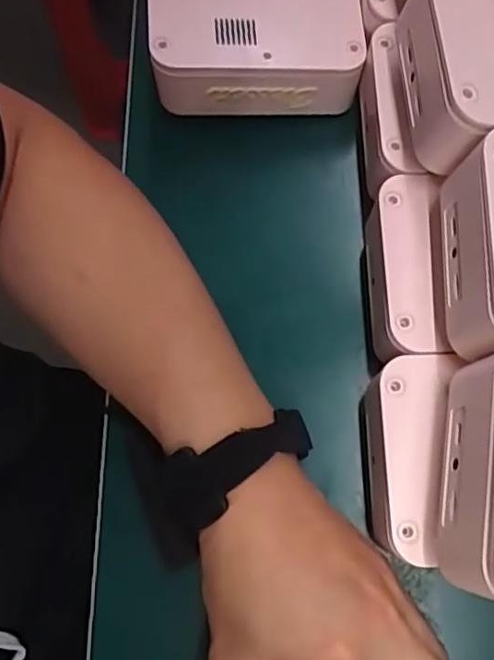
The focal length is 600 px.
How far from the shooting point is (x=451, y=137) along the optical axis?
26.7cm

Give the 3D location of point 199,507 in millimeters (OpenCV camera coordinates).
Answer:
(-21, 83, 281)

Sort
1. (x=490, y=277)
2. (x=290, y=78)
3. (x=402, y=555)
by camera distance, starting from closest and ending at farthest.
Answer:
(x=490, y=277), (x=402, y=555), (x=290, y=78)

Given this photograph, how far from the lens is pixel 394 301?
291 millimetres

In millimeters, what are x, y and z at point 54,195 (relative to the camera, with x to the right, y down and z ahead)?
(-92, -65, 303)

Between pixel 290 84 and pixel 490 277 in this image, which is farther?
pixel 290 84

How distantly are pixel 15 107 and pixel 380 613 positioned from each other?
0.304 metres

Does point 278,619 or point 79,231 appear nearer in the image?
point 278,619

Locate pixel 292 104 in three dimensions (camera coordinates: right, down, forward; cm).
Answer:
(3.0, -14.2, 37.8)

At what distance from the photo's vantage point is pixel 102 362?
12.06 inches

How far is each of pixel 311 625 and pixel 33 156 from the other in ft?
0.818

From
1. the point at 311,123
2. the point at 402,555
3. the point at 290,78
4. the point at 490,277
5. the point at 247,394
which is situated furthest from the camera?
the point at 311,123

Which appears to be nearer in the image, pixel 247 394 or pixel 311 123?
pixel 247 394

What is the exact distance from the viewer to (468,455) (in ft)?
0.770

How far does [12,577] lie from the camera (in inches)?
15.60

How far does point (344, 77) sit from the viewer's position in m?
0.356

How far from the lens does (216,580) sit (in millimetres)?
258

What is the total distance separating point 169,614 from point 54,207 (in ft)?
0.693

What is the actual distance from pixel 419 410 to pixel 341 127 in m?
0.214

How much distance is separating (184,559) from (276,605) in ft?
0.256

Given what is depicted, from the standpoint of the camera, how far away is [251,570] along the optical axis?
24.4 cm

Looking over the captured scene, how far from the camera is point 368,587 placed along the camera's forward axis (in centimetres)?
25.0

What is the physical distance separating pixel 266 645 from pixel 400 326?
0.155m
